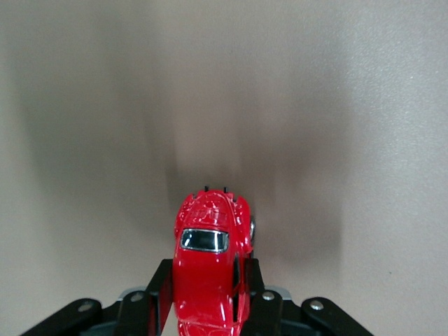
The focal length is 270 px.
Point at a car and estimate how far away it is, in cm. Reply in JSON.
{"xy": [215, 223], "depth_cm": 14.1}
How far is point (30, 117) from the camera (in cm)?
20.3
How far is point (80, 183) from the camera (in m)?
0.204
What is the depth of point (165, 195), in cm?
18.4
